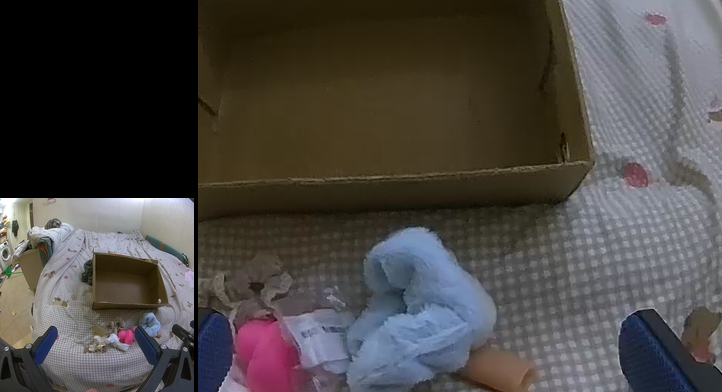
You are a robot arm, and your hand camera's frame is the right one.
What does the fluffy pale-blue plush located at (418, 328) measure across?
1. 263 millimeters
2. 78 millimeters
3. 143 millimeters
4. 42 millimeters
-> 2
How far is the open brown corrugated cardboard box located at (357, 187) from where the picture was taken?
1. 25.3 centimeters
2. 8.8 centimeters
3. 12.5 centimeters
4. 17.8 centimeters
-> 1
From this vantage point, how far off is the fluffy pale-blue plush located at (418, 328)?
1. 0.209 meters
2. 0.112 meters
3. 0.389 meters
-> 1
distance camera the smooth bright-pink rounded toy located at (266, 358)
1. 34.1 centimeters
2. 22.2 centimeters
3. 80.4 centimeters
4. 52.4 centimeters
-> 2
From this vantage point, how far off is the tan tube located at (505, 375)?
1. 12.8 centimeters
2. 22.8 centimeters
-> 2
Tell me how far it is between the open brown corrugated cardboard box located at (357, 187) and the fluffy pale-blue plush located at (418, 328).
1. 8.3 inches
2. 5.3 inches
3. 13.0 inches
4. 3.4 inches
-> 4
